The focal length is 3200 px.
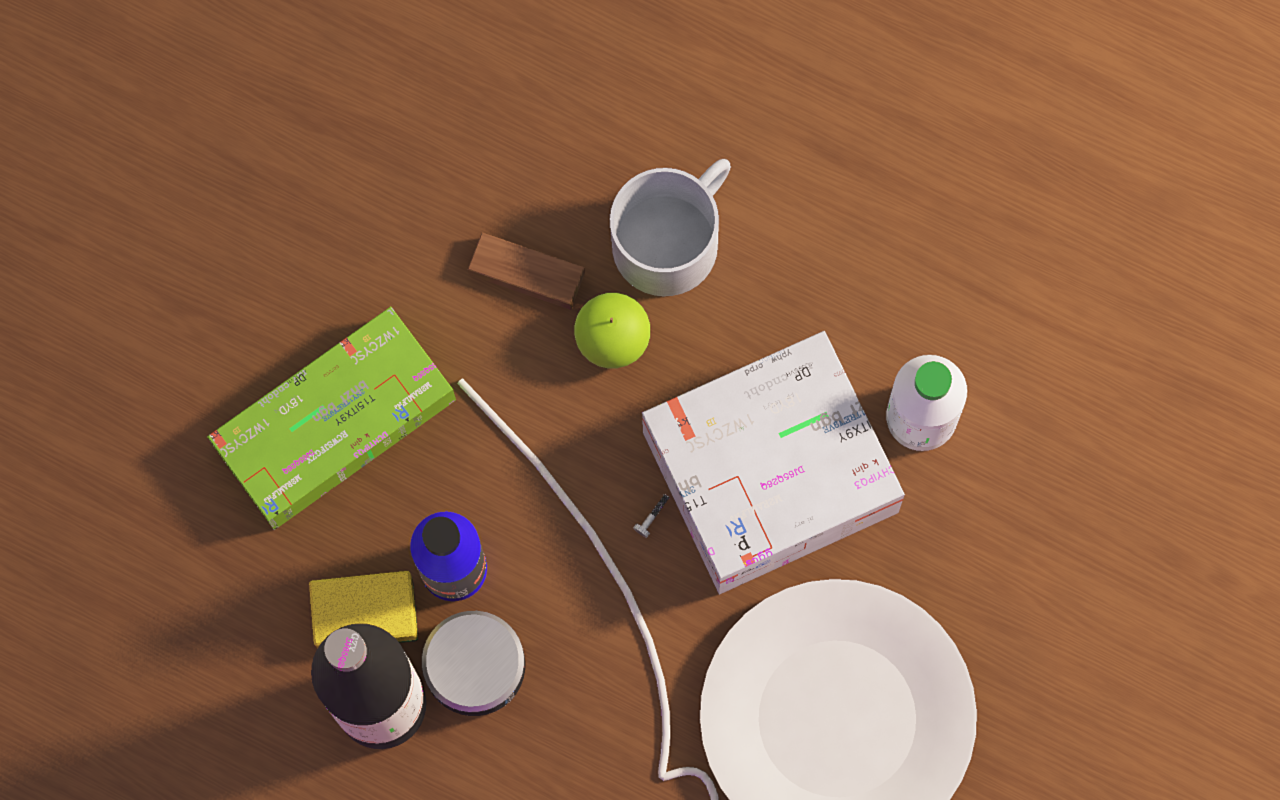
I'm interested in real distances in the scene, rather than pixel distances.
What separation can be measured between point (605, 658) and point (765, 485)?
0.20m

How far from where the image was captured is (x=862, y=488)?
2.64 m

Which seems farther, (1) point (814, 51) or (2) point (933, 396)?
(1) point (814, 51)

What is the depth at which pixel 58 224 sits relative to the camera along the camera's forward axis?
9.134 ft

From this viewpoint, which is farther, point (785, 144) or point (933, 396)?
point (785, 144)

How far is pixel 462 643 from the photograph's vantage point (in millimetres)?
2659

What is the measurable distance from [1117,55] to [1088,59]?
0.03 m

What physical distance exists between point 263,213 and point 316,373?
6.62 inches

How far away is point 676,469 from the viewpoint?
8.683ft

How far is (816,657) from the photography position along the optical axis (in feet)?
8.80

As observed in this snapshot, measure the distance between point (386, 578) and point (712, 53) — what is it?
21.61 inches

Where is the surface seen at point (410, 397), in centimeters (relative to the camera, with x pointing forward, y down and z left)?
(270.2, -0.2, 19.4)

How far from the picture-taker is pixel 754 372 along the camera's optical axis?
2.67 m

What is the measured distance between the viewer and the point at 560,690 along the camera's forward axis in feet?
8.81

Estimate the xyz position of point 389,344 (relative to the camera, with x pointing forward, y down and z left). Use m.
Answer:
(2.713, -0.047, 0.213)

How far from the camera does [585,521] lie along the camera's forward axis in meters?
2.71

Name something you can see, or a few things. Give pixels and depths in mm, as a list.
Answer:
- mug (667, 228): 2772 mm
- plate (838, 699): 2675 mm
